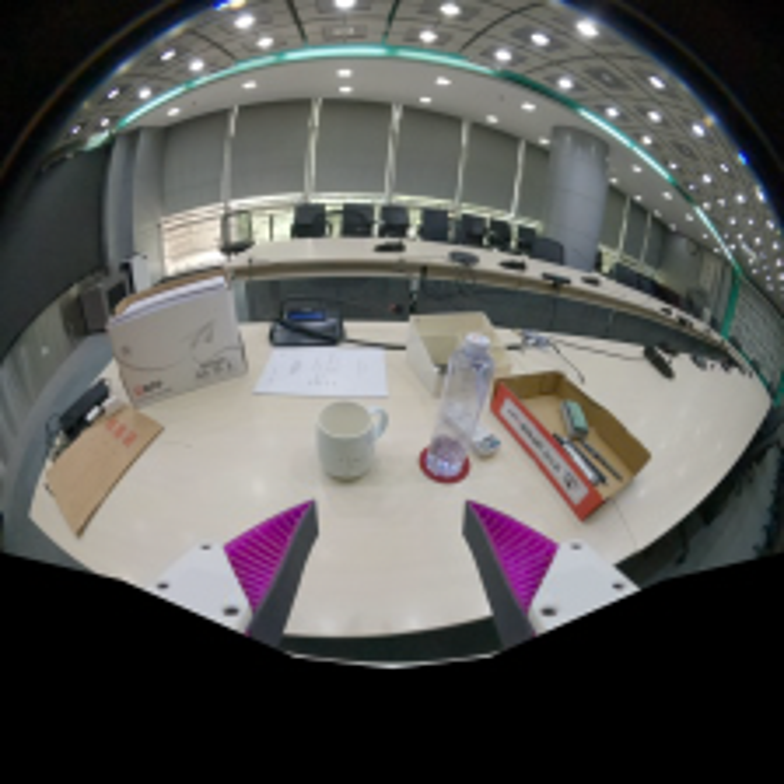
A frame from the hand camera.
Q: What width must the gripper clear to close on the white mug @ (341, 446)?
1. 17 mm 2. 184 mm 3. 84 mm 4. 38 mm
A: 3
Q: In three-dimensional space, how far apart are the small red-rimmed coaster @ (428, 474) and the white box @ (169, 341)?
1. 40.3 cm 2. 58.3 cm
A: 2
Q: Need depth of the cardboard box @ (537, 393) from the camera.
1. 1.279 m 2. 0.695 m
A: 2
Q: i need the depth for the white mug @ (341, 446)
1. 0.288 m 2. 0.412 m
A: 2
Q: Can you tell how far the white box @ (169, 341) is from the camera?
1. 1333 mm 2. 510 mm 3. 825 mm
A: 2
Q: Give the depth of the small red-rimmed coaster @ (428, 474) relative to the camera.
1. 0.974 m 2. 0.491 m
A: 2
